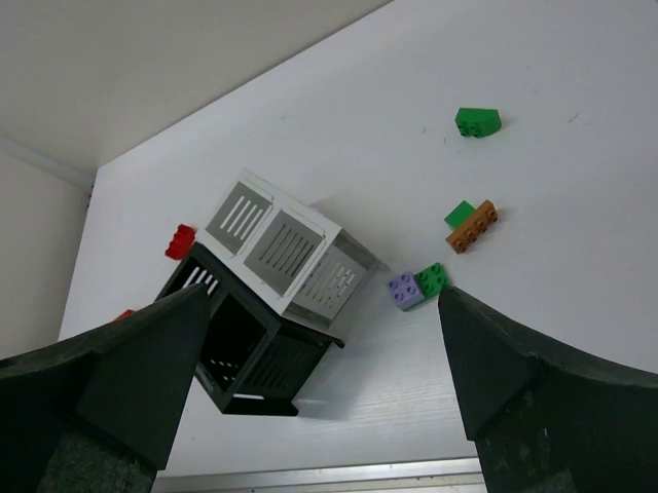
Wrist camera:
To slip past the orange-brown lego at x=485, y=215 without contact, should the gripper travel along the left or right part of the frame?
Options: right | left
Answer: left
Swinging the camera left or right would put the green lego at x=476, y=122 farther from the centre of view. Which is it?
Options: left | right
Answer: left
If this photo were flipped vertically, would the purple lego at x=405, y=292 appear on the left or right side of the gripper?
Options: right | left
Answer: right
